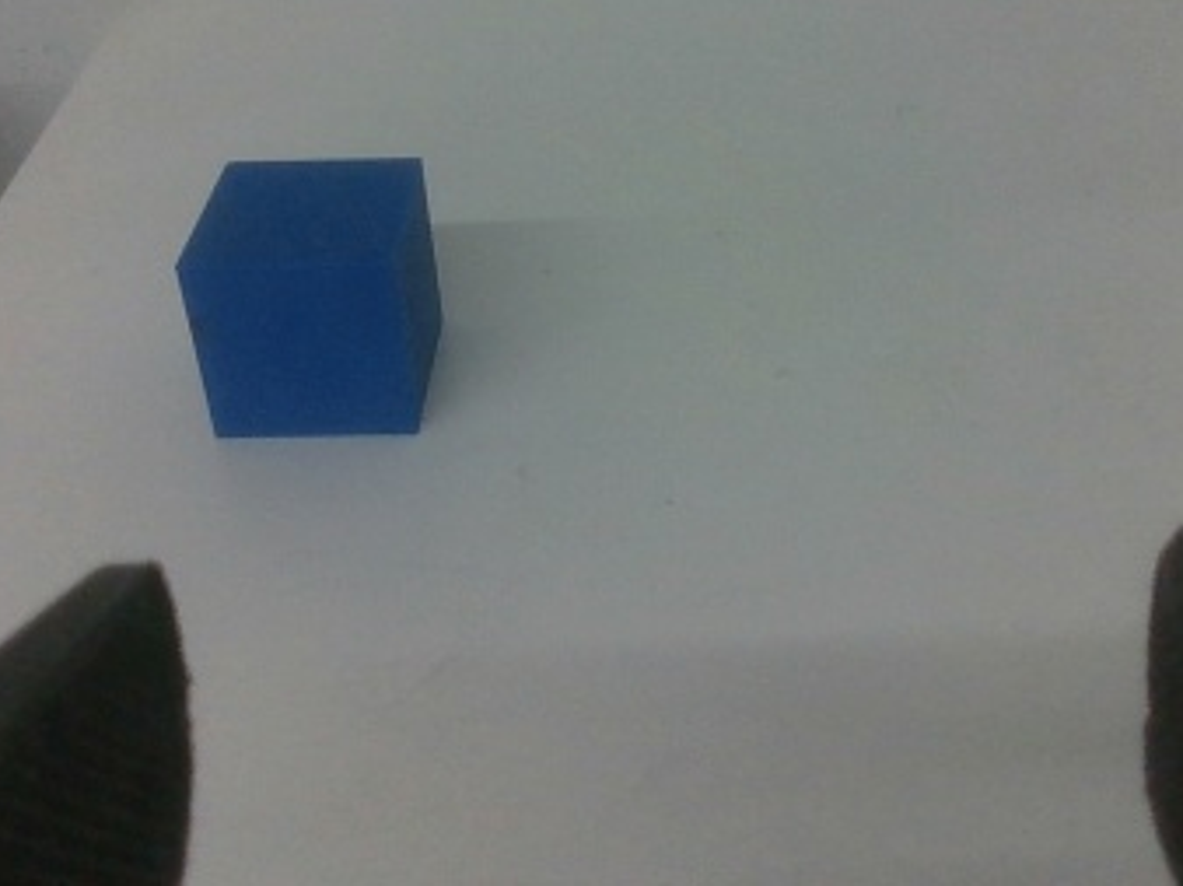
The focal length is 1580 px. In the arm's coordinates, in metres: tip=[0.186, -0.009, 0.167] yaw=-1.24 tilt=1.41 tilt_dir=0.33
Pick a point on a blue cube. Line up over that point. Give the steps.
Blue cube: pixel (313, 299)
Where the gripper would land: below the picture
Error right in the picture ≈ -0.078 m
Error up in the picture ≈ 0.226 m
Picture right, in the arm's axes = (cos(yaw), sin(yaw)) = (cos(-1.24), sin(-1.24)) = (0.325, -0.946)
Picture up, in the arm's axes = (-sin(yaw), cos(yaw)) = (0.946, 0.325)
Move = error right · picture right + error up · picture up = -0.078 · (0.325, -0.946) + 0.226 · (0.946, 0.325) = (0.188, 0.147) m
Goal = tip + move = (0.186, -0.009) + (0.188, 0.147) = (0.374, 0.138) m
Length of the move = √(0.188² + 0.147²) = 0.239 m
Lined up already (within 0.02 m)? 0.239 ≥ 0.02, so no
